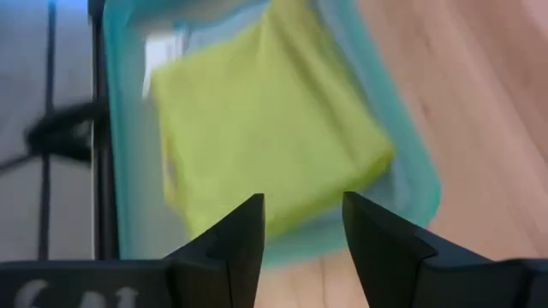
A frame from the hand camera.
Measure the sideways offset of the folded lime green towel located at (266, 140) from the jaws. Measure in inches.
left: 0.7

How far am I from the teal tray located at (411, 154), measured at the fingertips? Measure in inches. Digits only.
4.5

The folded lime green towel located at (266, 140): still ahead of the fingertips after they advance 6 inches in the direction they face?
No.

